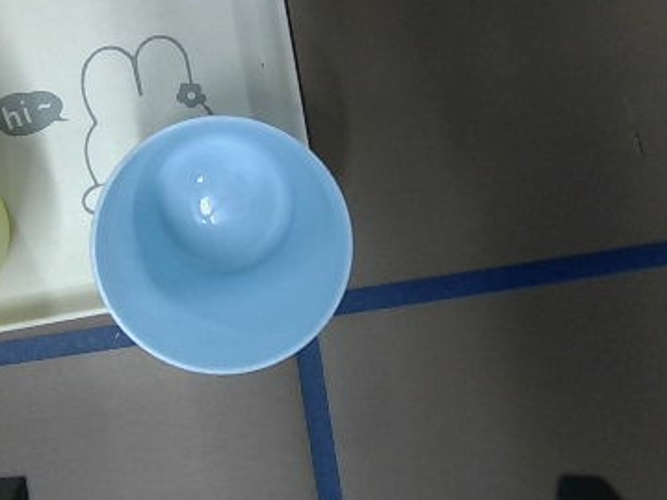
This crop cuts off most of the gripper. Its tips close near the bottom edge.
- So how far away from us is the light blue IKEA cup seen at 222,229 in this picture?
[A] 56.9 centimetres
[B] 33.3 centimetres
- B
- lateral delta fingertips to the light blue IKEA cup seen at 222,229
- 1.8 centimetres to the left
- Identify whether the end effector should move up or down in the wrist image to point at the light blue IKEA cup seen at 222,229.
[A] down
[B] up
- B
